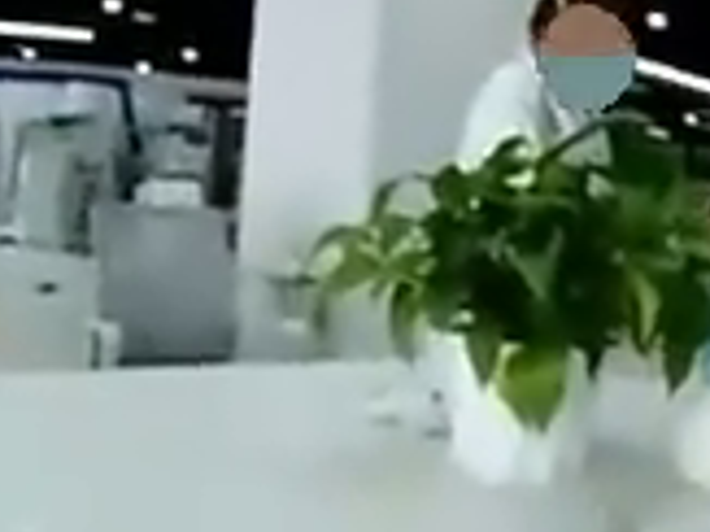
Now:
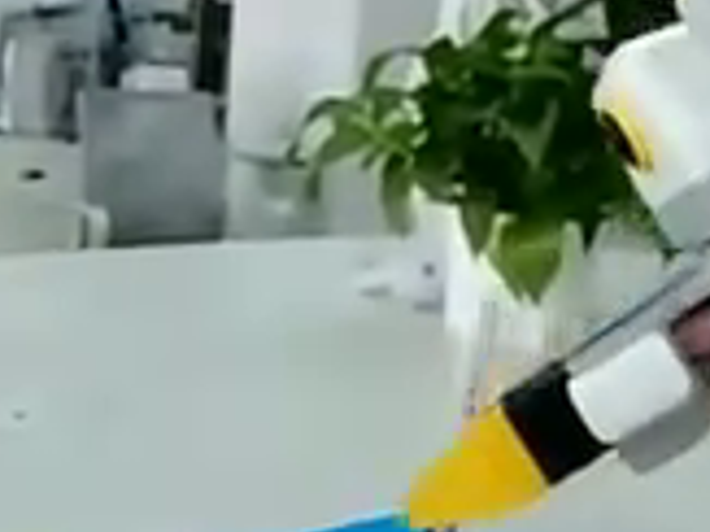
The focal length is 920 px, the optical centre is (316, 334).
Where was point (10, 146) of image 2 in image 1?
[24, 257]
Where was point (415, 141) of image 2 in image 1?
[423, 270]
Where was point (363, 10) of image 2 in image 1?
[378, 127]
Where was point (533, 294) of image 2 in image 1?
[540, 423]
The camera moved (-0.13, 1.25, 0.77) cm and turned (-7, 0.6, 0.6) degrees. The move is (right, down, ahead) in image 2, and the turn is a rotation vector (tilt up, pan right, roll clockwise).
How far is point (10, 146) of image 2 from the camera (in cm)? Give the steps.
Match in image 1: (24, 257)
Lens distortion: too large to triangulate
Depth by eye: about 267.3 cm
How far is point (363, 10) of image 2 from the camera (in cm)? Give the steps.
Match in image 1: (378, 127)
Lens distortion: too large to triangulate
Depth by eye: about 292.4 cm
